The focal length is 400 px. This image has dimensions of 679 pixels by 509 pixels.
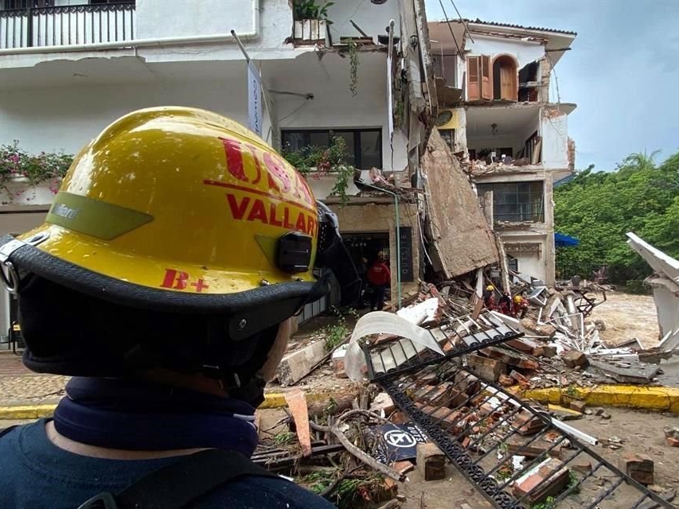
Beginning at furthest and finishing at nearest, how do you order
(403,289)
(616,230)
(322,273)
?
(616,230) > (403,289) > (322,273)

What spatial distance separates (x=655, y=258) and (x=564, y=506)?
14.0 feet

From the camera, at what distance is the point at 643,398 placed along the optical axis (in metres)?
4.37

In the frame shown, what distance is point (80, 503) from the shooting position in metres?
0.70

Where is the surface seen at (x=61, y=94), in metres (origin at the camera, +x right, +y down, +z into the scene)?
(-6.20, -3.59, 9.19)

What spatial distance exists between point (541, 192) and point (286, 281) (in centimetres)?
1880

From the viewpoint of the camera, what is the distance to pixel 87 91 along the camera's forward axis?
30.0 feet

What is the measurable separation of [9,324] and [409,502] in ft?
35.9

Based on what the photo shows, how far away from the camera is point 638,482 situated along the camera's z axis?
2.86m

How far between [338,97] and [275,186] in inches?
343

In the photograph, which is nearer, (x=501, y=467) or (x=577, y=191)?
(x=501, y=467)

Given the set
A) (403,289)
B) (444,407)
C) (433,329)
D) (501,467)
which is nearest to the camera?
(501,467)

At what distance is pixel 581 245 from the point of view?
987 inches

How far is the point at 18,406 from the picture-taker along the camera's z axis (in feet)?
18.3

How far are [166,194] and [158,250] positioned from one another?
0.13m

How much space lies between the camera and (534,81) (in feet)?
59.0

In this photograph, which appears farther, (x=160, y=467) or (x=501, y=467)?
(x=501, y=467)

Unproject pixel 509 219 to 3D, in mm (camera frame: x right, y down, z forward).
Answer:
(7599, -1552, 17787)

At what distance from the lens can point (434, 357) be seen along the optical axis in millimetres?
3765

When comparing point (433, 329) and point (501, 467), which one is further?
point (433, 329)

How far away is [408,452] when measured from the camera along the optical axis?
3551 millimetres

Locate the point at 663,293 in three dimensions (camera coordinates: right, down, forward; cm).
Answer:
(490, 58, 593)

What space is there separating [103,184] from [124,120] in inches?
8.6
